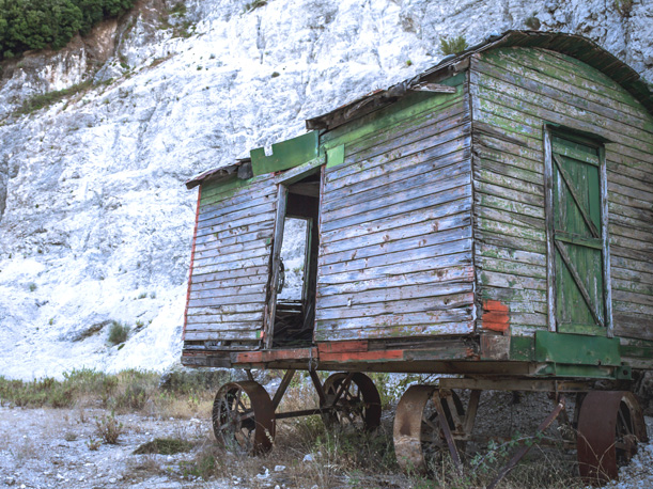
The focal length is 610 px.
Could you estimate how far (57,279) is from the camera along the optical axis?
2263cm

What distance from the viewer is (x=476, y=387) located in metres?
6.53

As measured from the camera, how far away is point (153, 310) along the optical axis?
778 inches

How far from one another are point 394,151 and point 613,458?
3.74 meters

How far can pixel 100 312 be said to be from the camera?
2045cm

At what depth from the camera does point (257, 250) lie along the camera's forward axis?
888 cm

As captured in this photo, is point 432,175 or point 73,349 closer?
point 432,175

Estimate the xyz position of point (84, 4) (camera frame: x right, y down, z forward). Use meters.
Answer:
(-12.04, -11.99, 29.52)

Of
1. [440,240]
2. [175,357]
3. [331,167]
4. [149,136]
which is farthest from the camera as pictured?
[149,136]

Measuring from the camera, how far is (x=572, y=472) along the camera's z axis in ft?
22.2

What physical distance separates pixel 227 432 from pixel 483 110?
19.0 ft

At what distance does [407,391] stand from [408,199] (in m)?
2.09

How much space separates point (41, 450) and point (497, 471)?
592 centimetres

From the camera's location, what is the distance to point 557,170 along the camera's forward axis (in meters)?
6.92

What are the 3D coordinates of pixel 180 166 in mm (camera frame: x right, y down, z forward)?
(-5799, -3113, 23879)

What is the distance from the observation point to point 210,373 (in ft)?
48.3

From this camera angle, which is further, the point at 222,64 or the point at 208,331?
the point at 222,64

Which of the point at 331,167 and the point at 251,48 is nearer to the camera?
the point at 331,167

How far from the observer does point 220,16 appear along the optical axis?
27.9 metres

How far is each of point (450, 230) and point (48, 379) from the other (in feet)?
40.4

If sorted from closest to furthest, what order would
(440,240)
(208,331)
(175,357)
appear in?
(440,240)
(208,331)
(175,357)

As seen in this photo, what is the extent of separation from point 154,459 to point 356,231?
397cm

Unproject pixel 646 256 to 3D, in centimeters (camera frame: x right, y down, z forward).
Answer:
(372, 14, 760)
